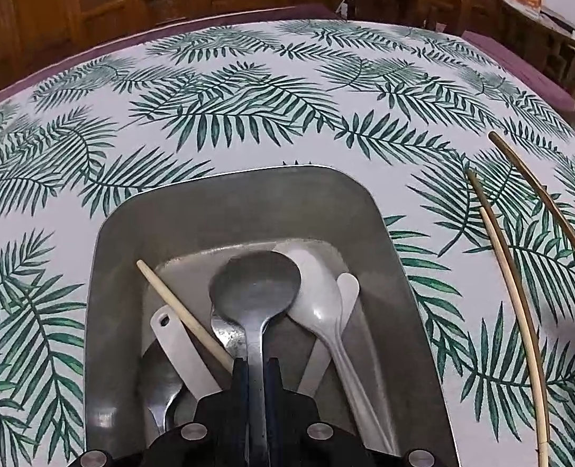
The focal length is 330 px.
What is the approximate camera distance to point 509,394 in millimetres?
134

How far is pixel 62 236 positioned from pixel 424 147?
0.970ft

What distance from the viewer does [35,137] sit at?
0.29 meters

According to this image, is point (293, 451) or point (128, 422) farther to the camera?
point (128, 422)

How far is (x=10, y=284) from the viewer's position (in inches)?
6.66

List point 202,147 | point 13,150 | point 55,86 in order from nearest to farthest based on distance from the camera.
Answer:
point 202,147 → point 13,150 → point 55,86

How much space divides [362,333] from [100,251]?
0.13 m

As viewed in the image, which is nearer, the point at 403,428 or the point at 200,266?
the point at 403,428

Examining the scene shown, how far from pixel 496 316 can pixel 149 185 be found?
250 millimetres

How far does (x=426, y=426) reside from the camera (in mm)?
101

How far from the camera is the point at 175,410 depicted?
128mm

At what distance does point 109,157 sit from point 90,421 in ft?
0.76

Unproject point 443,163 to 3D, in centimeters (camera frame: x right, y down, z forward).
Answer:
(12.9, -6.2, 24.6)

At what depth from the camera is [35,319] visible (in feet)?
0.51

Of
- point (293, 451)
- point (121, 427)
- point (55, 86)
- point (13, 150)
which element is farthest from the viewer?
point (55, 86)

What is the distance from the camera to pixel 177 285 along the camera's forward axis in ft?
0.55

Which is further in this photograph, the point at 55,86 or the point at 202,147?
the point at 55,86

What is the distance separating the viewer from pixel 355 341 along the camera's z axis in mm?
151

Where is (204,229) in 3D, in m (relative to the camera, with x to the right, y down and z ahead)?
(-0.044, -0.003, 0.168)

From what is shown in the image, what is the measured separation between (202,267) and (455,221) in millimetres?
170

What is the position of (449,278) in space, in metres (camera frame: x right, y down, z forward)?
(0.099, 0.024, 0.179)

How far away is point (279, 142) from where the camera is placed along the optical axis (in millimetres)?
251

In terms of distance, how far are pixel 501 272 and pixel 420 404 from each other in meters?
0.13
